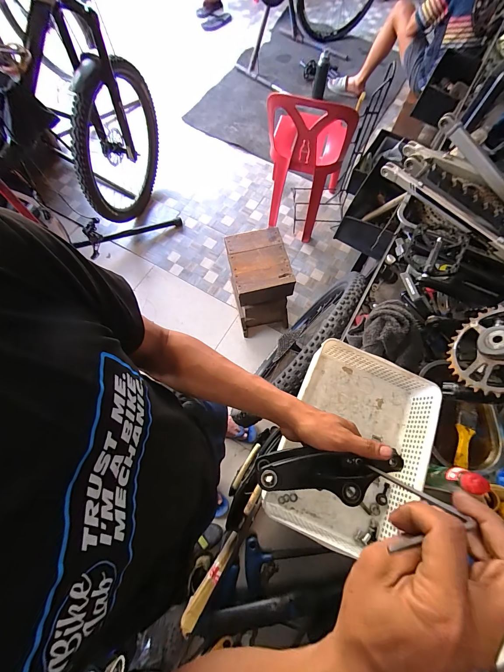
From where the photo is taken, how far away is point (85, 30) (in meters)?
1.836

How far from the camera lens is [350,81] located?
207.8cm

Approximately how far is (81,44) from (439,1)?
2.091m

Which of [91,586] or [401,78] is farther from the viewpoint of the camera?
[401,78]

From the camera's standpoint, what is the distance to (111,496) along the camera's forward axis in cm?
24.6

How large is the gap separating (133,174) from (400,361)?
1872mm

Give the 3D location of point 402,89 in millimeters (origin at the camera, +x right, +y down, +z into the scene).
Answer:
(1052, -1723, 2021)

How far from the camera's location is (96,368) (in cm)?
24.4

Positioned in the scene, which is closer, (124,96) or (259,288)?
(259,288)

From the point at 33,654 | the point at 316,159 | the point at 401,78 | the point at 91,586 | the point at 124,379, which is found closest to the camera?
the point at 33,654

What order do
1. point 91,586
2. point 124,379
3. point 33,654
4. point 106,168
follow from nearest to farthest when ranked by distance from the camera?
1. point 33,654
2. point 91,586
3. point 124,379
4. point 106,168

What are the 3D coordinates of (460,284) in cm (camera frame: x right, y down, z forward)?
(48.6, -12.0, 67.3)

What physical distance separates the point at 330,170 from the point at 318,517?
149.8 cm

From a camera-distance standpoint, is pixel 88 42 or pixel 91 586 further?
pixel 88 42

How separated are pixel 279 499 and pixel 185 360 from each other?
0.322 m

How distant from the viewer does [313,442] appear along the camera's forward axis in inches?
14.61

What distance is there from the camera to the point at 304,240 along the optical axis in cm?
177.8

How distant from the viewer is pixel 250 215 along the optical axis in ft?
6.033

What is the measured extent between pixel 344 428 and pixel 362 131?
153.5 centimetres

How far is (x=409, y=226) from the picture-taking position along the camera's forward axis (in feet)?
2.192

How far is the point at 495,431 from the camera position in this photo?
1.907 ft

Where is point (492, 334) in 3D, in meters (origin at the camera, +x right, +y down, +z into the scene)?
(0.322, -0.002, 0.388)

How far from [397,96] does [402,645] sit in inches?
111.52
